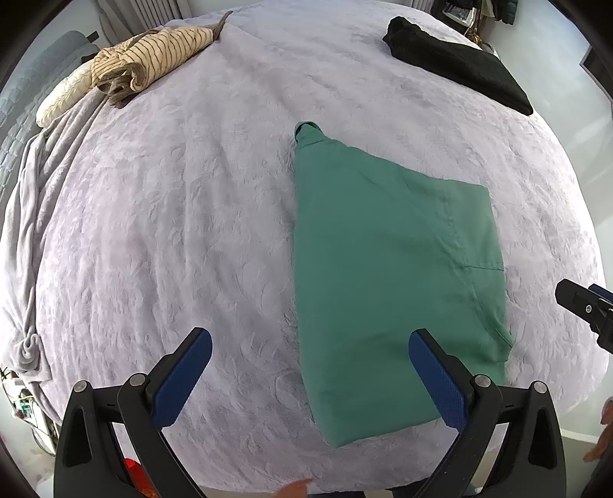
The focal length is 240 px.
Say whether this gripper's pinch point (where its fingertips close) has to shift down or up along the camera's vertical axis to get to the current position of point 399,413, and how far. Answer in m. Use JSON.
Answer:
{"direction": "down", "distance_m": 0.110}

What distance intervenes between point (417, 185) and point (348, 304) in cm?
16.8

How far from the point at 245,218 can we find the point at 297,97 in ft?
0.843

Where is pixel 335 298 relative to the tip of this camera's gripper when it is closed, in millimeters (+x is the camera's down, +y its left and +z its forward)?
(0, -26, 84)

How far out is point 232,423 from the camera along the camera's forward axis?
0.216 meters

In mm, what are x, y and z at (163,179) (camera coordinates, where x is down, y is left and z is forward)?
(-136, 242, 324)

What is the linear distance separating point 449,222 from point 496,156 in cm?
26.5

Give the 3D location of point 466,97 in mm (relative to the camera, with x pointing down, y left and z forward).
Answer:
(-374, -361, 349)

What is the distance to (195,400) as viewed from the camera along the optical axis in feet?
0.737

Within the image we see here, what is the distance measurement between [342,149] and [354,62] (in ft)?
1.099

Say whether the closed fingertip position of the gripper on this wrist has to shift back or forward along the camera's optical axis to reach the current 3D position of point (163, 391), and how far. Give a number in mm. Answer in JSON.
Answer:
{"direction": "back", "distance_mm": 69}

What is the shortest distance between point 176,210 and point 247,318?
193 millimetres

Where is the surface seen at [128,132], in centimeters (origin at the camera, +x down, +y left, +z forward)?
(-30.7, 43.1, 37.8)

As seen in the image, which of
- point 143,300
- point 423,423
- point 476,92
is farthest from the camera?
point 476,92

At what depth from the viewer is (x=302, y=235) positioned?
247mm

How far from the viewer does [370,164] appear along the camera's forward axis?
25.9cm

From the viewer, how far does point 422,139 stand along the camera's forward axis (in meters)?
0.324

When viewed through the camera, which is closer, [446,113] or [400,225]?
[400,225]

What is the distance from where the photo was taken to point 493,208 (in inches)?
11.41

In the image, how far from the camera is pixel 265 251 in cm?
28.0

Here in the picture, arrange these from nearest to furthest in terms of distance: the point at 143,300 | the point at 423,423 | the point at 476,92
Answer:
the point at 423,423 < the point at 143,300 < the point at 476,92

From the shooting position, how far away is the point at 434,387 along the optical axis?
7.8 cm

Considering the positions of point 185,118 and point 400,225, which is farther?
point 185,118

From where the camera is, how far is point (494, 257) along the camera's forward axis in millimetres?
220

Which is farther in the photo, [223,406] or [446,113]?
[446,113]

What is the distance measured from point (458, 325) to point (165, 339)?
346 mm

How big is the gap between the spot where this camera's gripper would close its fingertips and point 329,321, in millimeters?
82
